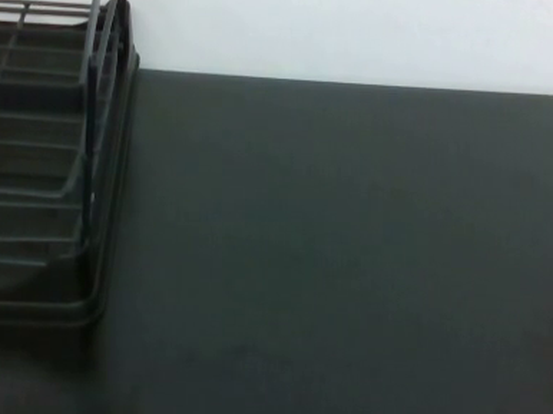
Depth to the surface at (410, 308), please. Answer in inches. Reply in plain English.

Close to 16.8 in.

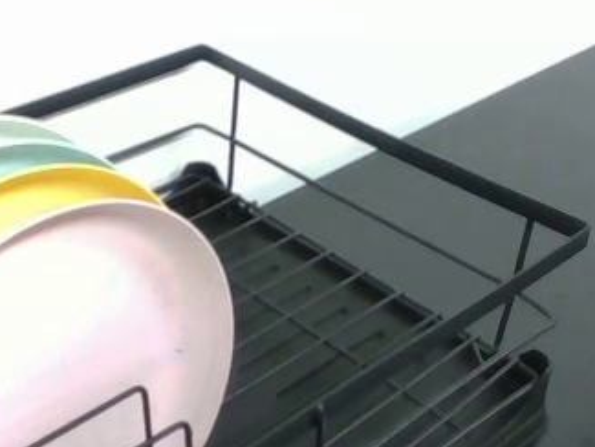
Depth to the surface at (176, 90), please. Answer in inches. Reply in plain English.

Close to 30.9 in.

